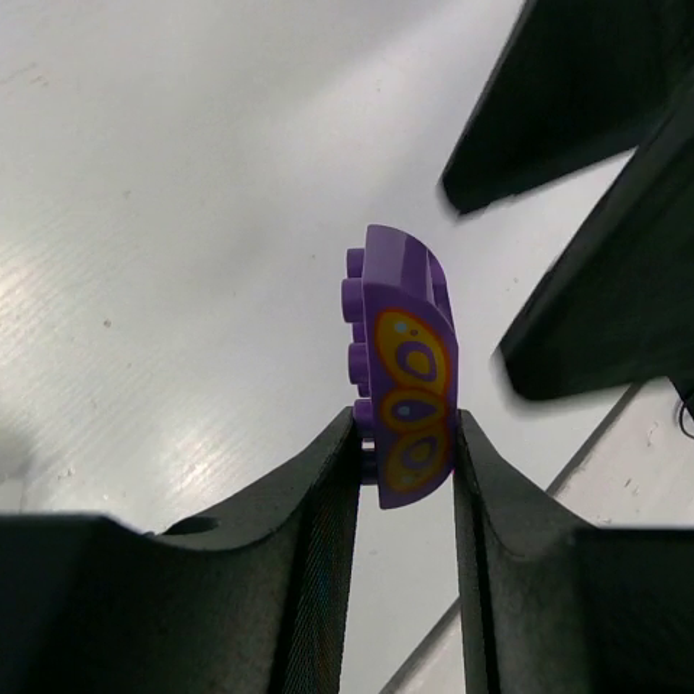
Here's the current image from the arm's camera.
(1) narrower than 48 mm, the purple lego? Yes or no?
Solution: Yes
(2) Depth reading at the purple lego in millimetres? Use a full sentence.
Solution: The camera's distance to the purple lego comes out to 111 mm.
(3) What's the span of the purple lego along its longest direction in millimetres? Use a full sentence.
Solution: From one end to the other, the purple lego is roughly 64 mm.
